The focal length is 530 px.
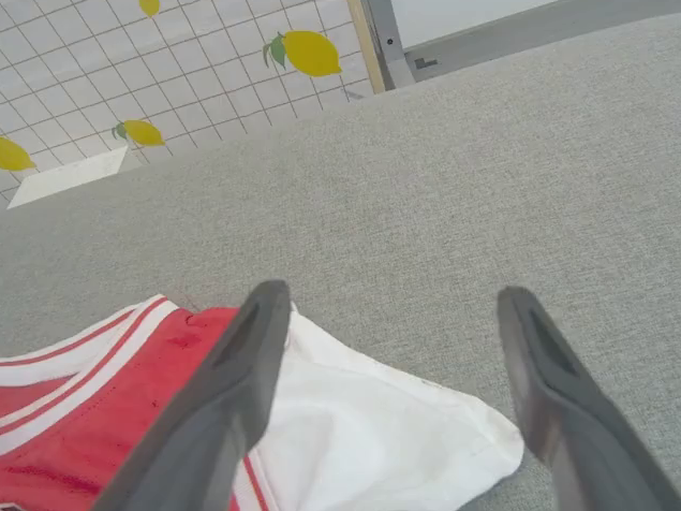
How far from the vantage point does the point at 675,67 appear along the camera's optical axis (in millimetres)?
339

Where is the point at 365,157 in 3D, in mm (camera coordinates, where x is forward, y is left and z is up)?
(355, -18, 66)

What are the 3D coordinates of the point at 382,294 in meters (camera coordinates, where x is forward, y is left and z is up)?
(0.267, -0.022, -0.020)

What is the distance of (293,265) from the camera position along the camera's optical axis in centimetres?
30.0

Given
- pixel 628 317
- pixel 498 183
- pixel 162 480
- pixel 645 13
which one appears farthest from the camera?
pixel 645 13

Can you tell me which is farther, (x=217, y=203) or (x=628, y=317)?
(x=217, y=203)

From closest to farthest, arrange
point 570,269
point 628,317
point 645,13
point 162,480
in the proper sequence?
1. point 162,480
2. point 628,317
3. point 570,269
4. point 645,13

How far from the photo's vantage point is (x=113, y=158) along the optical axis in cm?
95.2

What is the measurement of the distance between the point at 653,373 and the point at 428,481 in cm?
10.3

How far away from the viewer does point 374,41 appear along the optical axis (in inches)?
40.15

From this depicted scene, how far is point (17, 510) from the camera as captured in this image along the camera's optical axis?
0.756 ft

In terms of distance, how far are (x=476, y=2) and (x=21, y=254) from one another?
930 millimetres

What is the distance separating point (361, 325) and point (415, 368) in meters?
0.037

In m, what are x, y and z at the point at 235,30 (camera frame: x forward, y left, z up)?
(0.844, 0.163, 0.357)

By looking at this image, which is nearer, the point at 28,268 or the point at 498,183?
the point at 498,183

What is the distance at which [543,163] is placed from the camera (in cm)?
30.0

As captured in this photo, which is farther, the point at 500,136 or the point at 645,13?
the point at 645,13

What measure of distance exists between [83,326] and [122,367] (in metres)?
0.067

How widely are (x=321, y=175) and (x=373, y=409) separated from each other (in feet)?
0.606

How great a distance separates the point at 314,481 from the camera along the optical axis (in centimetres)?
20.2

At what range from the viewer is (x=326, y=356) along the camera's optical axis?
24.5 cm

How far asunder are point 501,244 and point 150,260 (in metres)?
0.217

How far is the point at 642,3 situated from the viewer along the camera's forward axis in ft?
3.197
